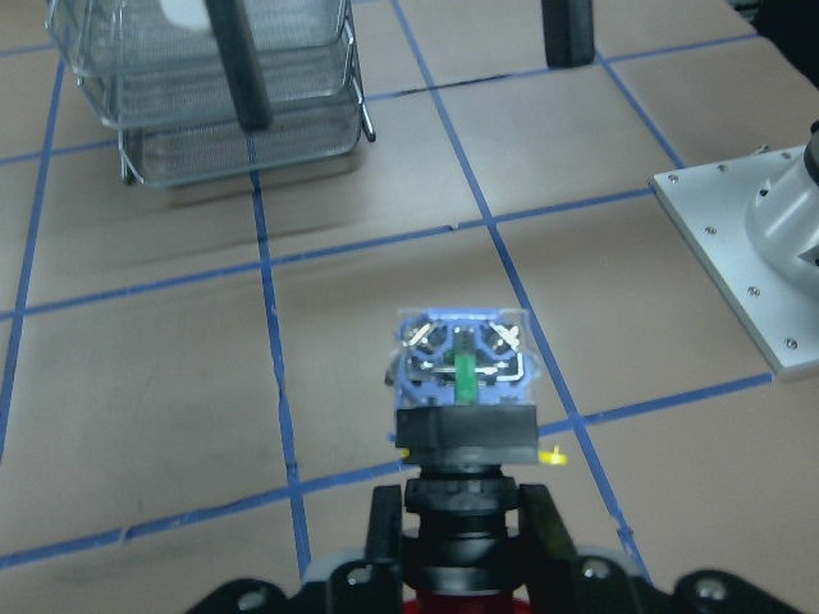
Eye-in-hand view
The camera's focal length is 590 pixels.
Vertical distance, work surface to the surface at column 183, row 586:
0.0 centimetres
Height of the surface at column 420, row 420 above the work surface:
34.2 centimetres
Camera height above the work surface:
47.4 centimetres
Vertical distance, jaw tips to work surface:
30.9 centimetres
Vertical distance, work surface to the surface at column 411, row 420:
34.0 centimetres
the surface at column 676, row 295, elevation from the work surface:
0.0 centimetres
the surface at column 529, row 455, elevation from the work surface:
33.8 centimetres
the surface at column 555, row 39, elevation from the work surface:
34.4 centimetres
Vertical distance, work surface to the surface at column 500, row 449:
33.9 centimetres
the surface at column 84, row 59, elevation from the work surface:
15.1 centimetres
